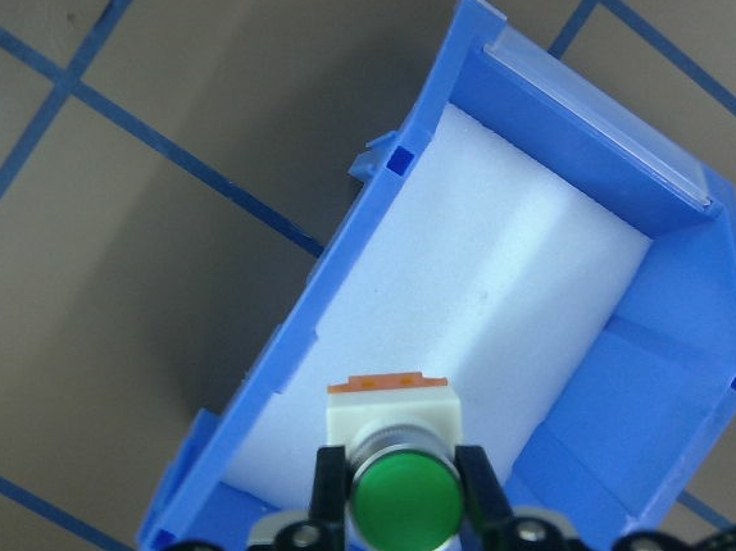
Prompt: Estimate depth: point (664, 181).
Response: 347 millimetres

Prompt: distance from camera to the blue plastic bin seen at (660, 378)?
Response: 353 millimetres

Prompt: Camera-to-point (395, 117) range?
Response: 381 millimetres

